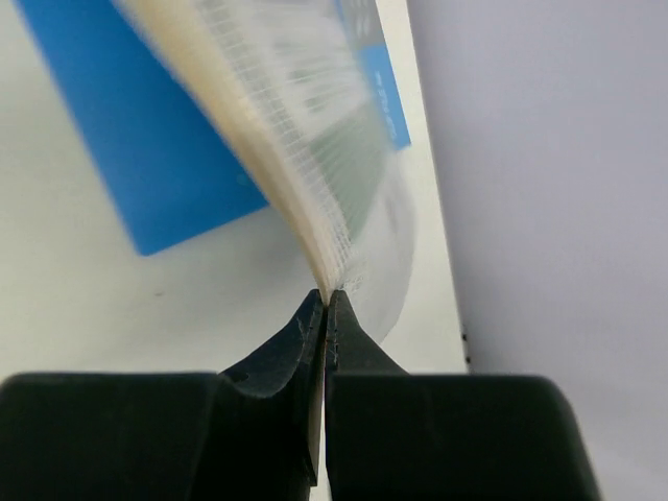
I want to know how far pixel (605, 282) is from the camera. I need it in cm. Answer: 37.4 cm
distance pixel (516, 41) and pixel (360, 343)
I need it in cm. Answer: 37.7 cm
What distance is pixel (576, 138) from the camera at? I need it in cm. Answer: 35.6 cm
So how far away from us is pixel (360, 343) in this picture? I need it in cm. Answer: 9.4 cm
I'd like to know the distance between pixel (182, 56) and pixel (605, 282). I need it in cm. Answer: 39.2 cm
